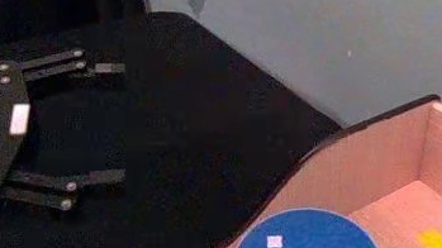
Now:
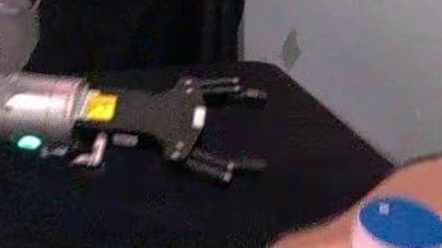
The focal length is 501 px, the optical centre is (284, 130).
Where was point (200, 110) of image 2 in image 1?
[21, 109]
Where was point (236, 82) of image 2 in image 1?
[79, 57]
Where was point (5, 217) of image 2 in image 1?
out of view
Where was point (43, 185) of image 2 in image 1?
out of view
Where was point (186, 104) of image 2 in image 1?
out of view
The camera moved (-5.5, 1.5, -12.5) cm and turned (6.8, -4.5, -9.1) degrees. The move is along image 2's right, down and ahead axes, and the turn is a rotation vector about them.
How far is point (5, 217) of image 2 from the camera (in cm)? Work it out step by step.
Same point in image 1: out of view, so can't triangulate
Depth by eye ≈ 48.5 cm
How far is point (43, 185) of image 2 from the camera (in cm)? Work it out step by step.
Same point in image 1: out of view, so can't triangulate
Depth by eye ≈ 53.5 cm
